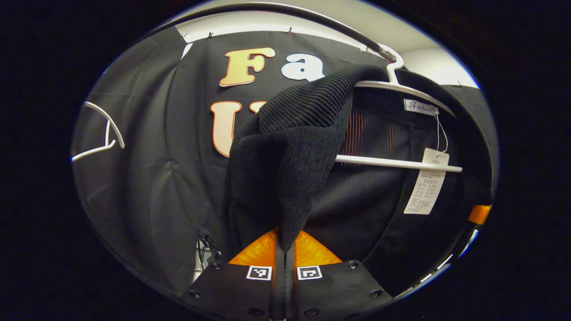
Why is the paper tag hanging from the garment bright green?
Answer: The paper tag hanging from the garment is not bright green; it is a whitish colour.
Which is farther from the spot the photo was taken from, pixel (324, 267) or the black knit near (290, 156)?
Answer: the black knit near (290, 156)
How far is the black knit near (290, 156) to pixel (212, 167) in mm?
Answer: approximately 720 mm
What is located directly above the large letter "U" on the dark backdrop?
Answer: The large letter "F" is directly above the letter "U".
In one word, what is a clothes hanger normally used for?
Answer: Hanging
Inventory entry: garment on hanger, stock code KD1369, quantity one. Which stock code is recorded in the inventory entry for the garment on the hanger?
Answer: The recorded stock code is KD1369.
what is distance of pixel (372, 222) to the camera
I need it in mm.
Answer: approximately 141 mm
